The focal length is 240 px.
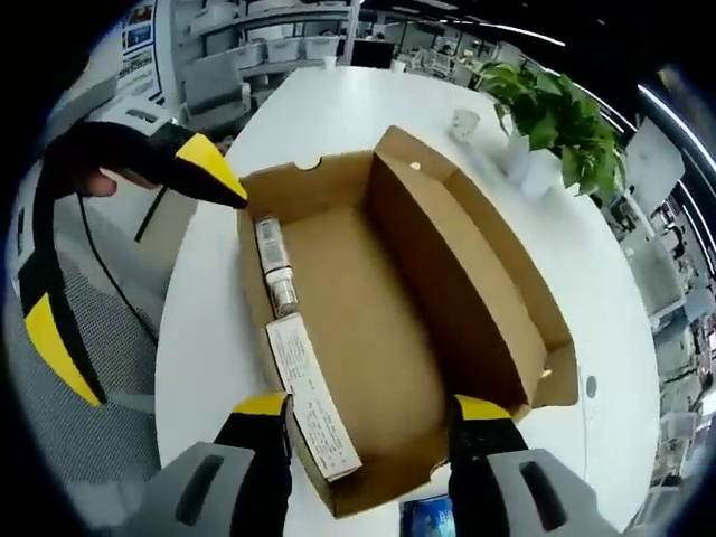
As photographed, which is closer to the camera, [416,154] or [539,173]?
[416,154]

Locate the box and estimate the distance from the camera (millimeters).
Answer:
(380,302), 246 millimeters

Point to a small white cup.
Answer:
(464,121)

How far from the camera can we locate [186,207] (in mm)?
273

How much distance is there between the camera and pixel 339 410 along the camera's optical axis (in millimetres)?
191

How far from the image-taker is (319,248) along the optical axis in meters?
0.267

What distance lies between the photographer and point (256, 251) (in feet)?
0.719

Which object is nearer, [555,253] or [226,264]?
[226,264]

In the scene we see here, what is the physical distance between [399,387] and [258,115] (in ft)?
2.221

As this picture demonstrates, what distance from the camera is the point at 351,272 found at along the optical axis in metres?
0.258

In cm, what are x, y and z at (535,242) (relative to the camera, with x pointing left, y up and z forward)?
(-29.9, 8.2, 34.7)

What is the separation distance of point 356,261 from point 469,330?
0.144m

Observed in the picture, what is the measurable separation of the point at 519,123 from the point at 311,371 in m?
0.537

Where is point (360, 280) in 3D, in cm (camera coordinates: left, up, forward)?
(1.0, 0.8, 25.5)

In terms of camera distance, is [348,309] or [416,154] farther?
[416,154]

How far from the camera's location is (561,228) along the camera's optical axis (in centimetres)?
39.5

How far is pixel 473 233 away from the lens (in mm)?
287

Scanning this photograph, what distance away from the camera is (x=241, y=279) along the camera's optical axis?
0.239 meters

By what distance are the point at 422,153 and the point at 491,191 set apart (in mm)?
213
